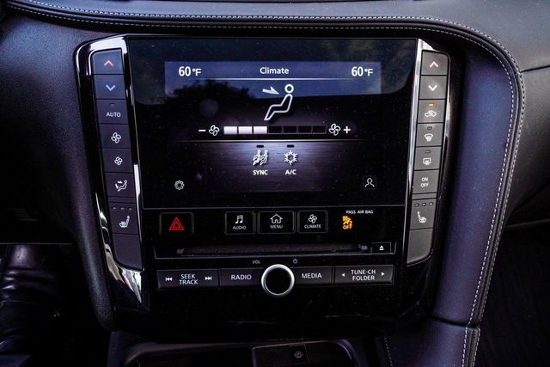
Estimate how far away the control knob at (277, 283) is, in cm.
39.5
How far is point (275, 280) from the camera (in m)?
0.388
